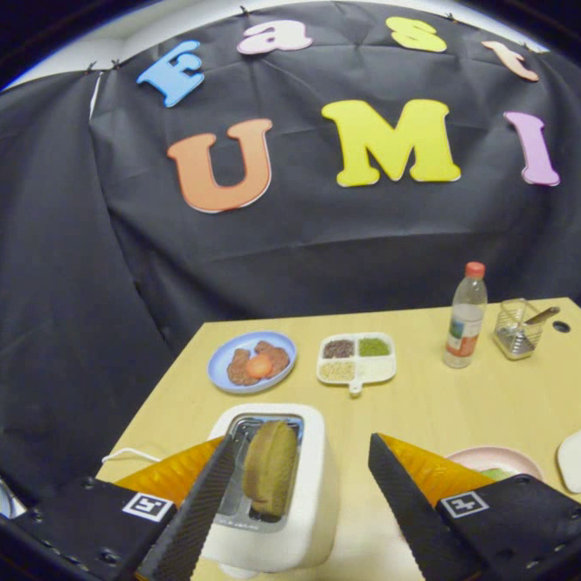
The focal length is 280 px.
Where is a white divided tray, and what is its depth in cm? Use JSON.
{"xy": [383, 370], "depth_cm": 51.2}
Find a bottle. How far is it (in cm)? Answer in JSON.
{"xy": [465, 317], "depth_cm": 43.4}
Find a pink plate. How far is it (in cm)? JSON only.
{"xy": [482, 457], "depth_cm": 28.6}
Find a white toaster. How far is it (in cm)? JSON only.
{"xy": [303, 520], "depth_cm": 15.9}
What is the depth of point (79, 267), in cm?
58.2
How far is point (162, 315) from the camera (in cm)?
88.3
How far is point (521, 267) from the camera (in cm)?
73.6
